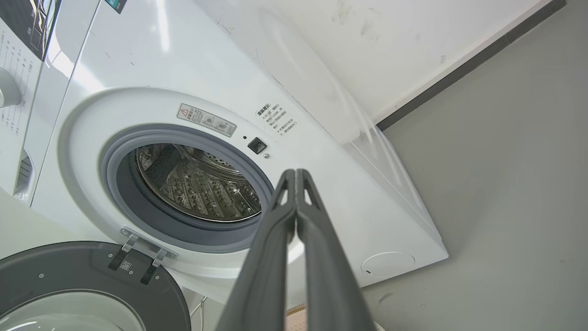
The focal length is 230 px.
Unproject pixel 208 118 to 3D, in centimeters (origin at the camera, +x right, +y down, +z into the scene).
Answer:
(-12.1, -6.5, 32.8)

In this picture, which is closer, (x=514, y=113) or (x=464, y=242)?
(x=464, y=242)

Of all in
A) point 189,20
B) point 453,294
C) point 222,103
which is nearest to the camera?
point 189,20

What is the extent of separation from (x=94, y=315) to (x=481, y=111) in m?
1.09

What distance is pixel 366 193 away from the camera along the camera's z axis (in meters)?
0.37

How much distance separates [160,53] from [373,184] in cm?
34.0

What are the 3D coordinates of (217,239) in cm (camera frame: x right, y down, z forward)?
(-18.2, 18.4, 55.1)

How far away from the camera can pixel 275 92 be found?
0.28 meters

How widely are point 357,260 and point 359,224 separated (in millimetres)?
129

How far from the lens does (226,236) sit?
55.3 centimetres

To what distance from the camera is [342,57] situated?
807 mm

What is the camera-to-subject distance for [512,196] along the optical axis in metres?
0.47

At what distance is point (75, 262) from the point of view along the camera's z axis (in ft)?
1.42

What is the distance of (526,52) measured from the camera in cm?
65.5

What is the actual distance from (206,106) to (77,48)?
0.536 feet

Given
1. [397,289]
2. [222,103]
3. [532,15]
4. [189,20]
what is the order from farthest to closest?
[532,15] > [397,289] > [222,103] > [189,20]

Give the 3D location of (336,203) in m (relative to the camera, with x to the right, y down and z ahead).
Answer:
(0.074, 0.069, 0.388)

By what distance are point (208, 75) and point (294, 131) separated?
126 millimetres

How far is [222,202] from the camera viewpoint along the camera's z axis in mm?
790

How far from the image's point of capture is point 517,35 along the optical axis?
27.49 inches

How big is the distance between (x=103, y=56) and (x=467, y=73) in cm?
102.1

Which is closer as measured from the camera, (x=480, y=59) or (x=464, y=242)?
(x=464, y=242)

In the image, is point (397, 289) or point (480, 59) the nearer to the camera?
point (397, 289)
